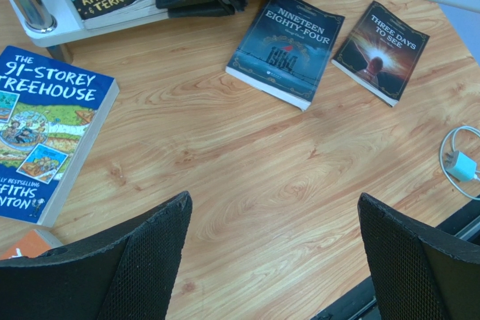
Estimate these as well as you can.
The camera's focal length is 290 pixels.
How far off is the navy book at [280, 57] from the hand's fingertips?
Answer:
roughly 38 cm
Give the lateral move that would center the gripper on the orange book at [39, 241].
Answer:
Best guess: 25 cm to the left.
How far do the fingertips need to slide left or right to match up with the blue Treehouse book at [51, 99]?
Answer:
Approximately 28 cm to the left.
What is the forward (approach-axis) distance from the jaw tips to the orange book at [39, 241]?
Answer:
I'd say 4 cm.
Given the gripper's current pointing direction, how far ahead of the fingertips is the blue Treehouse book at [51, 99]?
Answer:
Around 20 cm to go.
